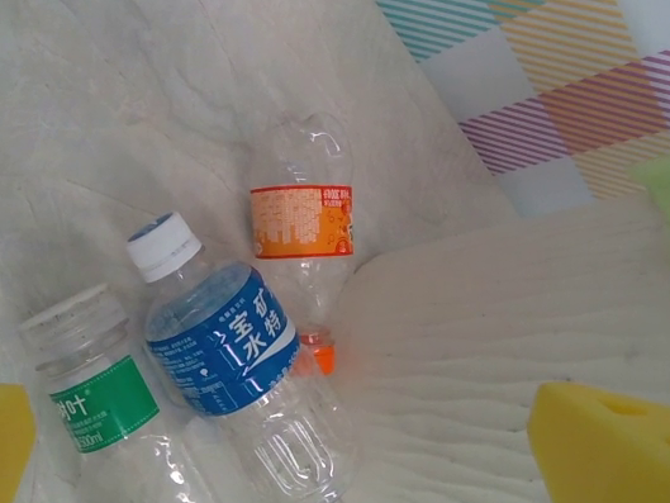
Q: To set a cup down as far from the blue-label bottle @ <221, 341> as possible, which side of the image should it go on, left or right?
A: right
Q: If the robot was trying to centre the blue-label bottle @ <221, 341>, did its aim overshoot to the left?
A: no
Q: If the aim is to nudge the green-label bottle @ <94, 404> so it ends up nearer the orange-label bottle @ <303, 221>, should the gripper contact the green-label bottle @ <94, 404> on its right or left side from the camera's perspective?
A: left
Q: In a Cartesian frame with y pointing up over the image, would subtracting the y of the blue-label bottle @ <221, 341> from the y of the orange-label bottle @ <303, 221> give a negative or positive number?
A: positive
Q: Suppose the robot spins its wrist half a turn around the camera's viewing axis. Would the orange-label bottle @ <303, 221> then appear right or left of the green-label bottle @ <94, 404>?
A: left
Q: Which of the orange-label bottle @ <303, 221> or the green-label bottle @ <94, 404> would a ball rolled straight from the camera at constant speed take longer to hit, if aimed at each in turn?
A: the orange-label bottle
